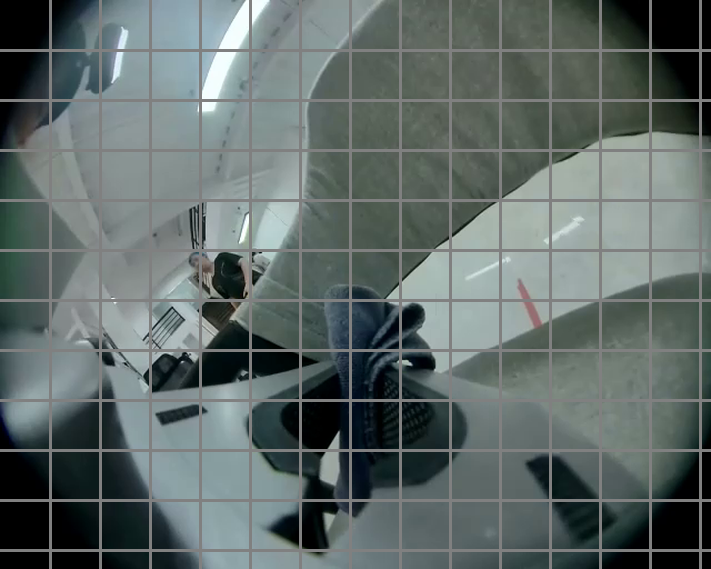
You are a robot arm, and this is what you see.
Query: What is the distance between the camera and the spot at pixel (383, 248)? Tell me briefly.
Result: The depth is 17.2 centimeters.
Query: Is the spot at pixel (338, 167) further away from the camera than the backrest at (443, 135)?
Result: yes
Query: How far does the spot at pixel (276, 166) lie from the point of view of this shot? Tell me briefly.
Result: Close to 293.4 centimeters.
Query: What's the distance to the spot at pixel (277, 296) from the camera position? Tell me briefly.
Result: That's 14.4 centimeters.
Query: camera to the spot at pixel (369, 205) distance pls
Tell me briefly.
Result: About 16.0 centimeters from the camera.
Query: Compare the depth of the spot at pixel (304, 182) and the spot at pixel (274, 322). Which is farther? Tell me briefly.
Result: It's the spot at pixel (304, 182).
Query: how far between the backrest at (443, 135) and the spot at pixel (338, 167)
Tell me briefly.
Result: Close to 10.8 centimeters.
